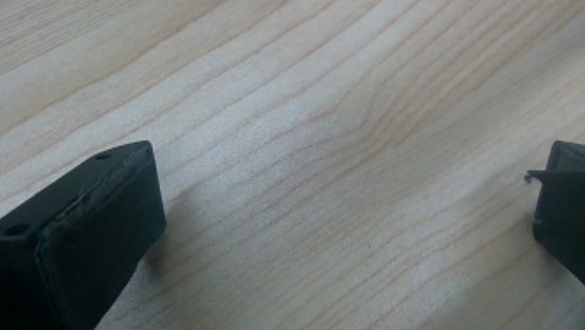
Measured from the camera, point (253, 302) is 9 centimeters away.
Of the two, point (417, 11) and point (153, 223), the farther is point (417, 11).
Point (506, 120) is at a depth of 10 centimeters.
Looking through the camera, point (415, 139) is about 10 centimeters away.
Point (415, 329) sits 8 centimeters from the camera.
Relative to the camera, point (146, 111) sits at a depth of 11 centimeters.
